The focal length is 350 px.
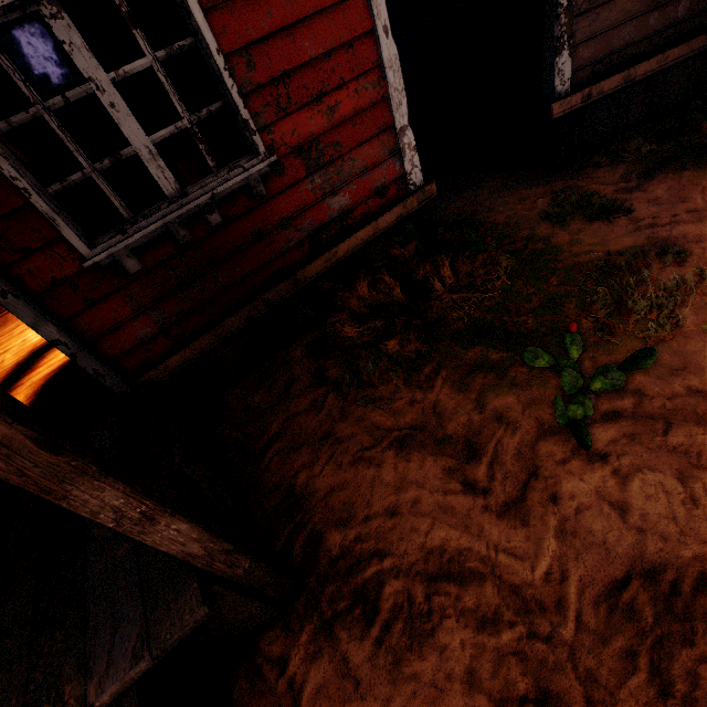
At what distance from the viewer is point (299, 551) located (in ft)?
7.04

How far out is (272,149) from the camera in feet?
8.60

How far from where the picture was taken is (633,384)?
2.14 meters

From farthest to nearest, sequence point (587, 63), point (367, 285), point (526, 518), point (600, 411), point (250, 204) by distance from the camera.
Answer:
point (587, 63) → point (367, 285) → point (250, 204) → point (600, 411) → point (526, 518)

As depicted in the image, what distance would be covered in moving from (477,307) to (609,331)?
0.96 m

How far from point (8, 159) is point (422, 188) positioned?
300 cm

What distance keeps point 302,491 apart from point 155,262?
6.28 ft

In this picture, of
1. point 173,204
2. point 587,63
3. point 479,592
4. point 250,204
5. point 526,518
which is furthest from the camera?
point 587,63

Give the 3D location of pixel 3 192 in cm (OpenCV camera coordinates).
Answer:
(-195, -90, 197)

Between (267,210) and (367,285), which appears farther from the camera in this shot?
(367,285)

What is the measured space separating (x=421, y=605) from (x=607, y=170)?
4545 millimetres

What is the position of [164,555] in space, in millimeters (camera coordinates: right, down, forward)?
(-895, 952, 1670)

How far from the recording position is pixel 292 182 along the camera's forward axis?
9.19 feet

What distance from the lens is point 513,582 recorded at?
5.74 feet

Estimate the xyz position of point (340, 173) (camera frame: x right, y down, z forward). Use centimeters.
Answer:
(-11, -152, 300)

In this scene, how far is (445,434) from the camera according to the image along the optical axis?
234 centimetres

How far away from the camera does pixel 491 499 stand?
199cm

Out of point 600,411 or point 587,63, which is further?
point 587,63

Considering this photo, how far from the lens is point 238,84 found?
2334mm

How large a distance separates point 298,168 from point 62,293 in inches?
74.1

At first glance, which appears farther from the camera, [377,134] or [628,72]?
[628,72]

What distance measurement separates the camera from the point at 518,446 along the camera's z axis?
2.14m

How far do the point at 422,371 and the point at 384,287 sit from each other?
1.01 metres
